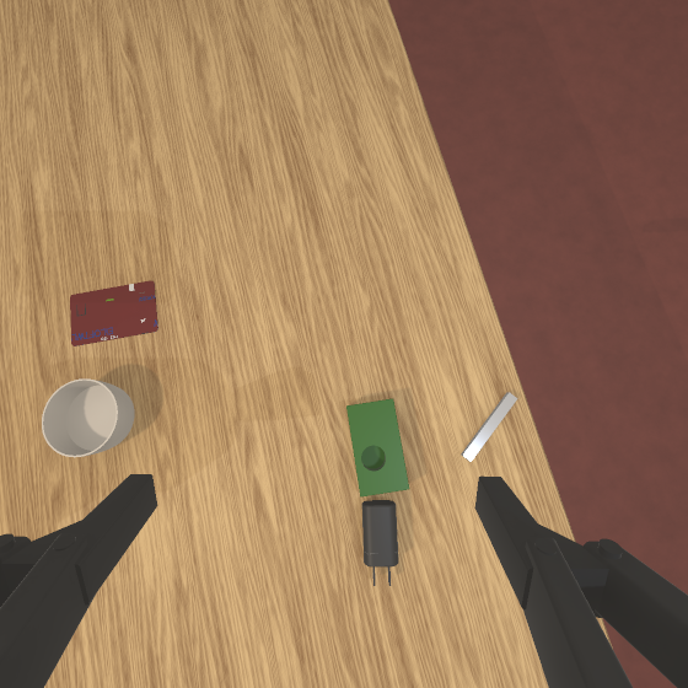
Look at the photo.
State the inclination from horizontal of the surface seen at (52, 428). 87 deg.
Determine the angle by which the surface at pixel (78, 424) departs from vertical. 90 deg.
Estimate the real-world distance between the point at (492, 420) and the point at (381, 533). 5 inches.
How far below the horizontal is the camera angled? 79 deg.
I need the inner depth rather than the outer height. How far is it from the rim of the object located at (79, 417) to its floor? 1 inch.
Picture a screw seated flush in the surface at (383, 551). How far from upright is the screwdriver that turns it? 1 deg.
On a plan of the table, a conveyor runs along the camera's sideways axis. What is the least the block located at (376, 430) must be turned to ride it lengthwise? 81 deg.
